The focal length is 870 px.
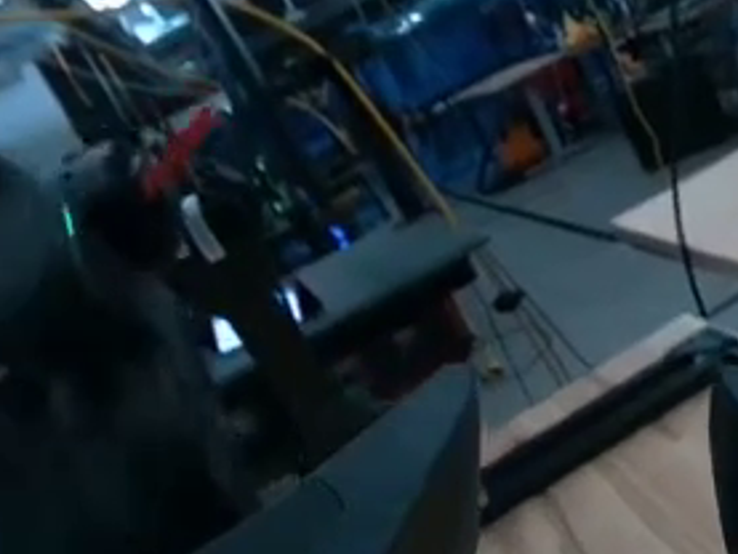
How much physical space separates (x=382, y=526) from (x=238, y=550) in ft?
0.034

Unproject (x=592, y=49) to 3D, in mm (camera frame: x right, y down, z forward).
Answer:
(1498, -1526, 5624)

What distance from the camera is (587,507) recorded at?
76.2cm

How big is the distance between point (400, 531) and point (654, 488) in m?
0.728

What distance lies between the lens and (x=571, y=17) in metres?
5.640

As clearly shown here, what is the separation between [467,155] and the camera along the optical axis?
6.022m

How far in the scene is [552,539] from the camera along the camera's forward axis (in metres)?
0.744

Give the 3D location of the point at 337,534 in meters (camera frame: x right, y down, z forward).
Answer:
(-0.002, 0.019, 0.066)

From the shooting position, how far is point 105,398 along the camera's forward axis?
0.350m

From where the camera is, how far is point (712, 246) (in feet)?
3.565

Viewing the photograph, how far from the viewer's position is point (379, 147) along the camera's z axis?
1.640 m

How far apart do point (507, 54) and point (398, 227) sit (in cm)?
441.4

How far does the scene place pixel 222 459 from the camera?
36.1 centimetres

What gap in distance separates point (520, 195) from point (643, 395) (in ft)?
17.814

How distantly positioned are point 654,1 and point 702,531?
5.377 meters

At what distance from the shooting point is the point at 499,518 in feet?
2.717

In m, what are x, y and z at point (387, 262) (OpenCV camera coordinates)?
(0.037, -0.025, 1.501)
